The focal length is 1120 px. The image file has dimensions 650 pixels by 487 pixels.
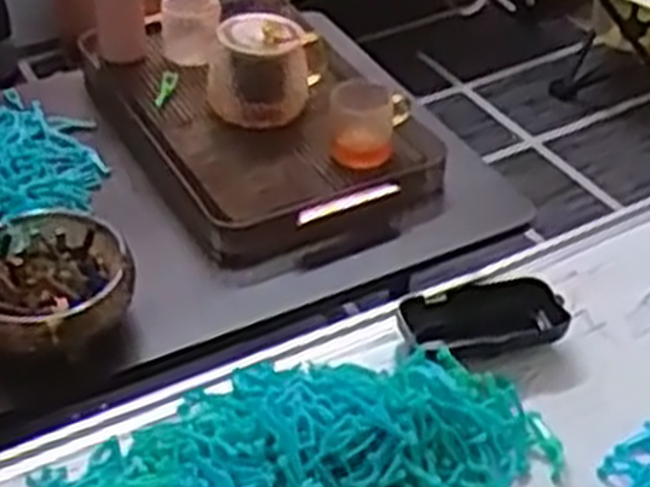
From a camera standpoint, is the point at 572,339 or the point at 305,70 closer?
the point at 572,339

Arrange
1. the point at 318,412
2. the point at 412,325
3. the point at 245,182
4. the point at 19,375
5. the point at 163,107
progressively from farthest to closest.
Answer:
the point at 163,107, the point at 245,182, the point at 19,375, the point at 412,325, the point at 318,412

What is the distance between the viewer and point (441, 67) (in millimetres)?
2232

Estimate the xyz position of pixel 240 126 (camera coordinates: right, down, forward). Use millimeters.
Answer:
(-82, -114, 1075)

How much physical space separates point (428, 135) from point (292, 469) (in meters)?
0.520

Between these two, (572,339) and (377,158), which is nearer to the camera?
(572,339)

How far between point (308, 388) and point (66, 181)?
0.514 metres

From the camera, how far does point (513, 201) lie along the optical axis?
1.029 m

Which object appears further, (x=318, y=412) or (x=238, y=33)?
(x=238, y=33)

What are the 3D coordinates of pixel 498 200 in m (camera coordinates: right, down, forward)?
(0.159, -0.040, 1.029)

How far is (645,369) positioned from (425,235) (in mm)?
318

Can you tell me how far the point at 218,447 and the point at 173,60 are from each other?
0.671m

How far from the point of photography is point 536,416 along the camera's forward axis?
68.3 centimetres

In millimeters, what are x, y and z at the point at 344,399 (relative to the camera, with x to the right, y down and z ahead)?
(11, 87, 629)

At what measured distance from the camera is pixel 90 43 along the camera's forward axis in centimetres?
117.2

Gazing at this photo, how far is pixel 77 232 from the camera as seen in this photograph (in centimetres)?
93.3

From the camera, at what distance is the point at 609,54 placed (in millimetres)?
2013

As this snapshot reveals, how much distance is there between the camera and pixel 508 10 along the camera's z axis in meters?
2.115

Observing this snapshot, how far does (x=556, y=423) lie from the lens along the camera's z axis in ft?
2.256

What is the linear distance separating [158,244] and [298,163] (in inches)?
5.91

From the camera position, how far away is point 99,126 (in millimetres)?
1169

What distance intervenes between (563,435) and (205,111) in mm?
529

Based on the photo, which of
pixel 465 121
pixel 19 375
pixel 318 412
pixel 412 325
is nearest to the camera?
pixel 318 412
